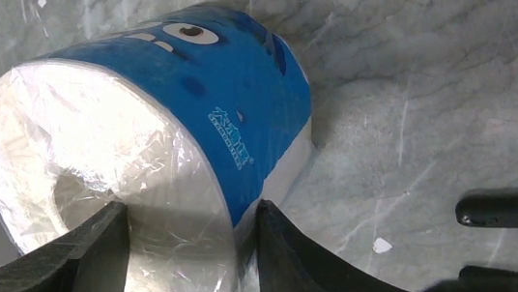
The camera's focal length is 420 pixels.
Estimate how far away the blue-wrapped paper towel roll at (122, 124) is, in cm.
12.7
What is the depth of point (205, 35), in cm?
15.5
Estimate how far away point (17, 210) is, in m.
0.16
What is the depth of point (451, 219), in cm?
19.7
